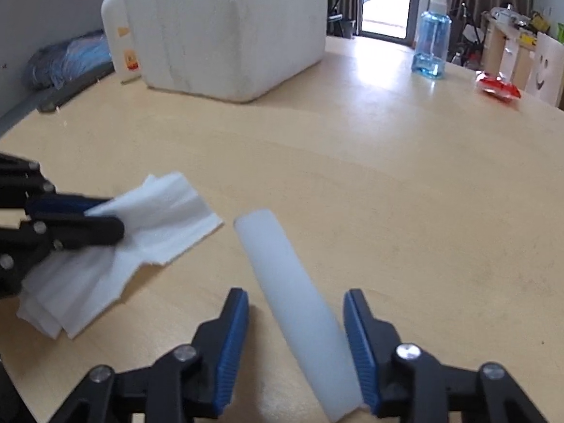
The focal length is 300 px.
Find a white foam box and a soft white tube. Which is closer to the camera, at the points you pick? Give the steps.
White foam box: pixel (228, 16), depth ~ 19.6 cm
Soft white tube: pixel (314, 335), depth ~ 12.0 cm
Compare the depths: 12.0 < 19.6
Closer: soft white tube
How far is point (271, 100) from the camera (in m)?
0.266
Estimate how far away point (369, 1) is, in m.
2.837
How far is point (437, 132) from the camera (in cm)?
22.9
